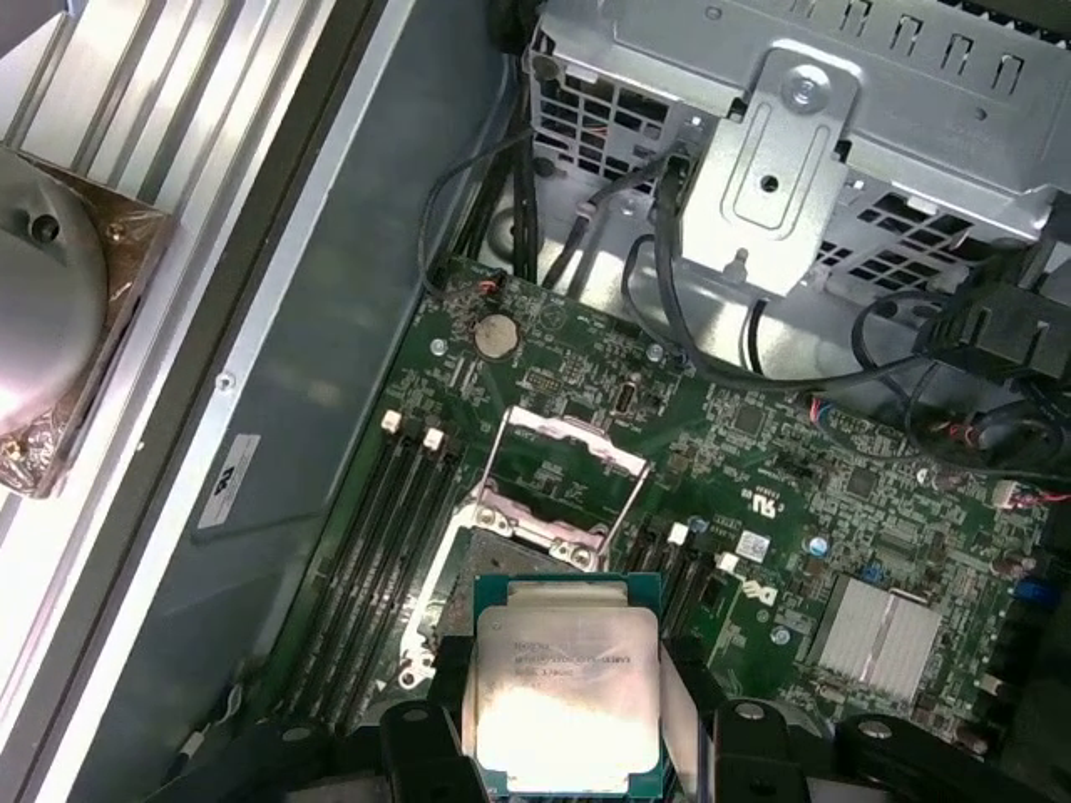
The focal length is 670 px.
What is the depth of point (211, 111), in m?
0.35
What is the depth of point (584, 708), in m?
0.15
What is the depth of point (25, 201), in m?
0.31
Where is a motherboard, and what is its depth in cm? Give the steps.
Location: (845, 584)
Edges: (349, 476), (964, 722)
Apparent span = sqrt((964 - 349)^2 + (722 - 476)^2) = 662 px
Physical span: about 29.9 cm
Depth = focal length * physical span / apparent span = 670 * 29.9 / 662 = 30.3 cm
